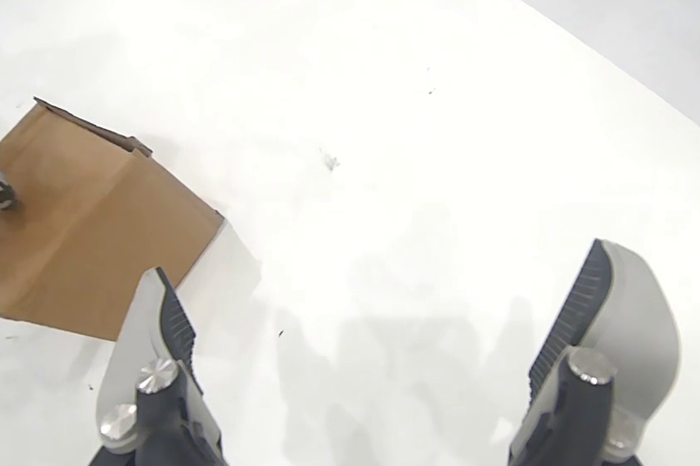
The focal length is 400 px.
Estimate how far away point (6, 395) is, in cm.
21.3
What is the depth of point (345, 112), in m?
0.259
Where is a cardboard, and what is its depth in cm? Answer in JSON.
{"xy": [99, 215], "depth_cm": 15.6}
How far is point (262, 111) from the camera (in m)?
0.269
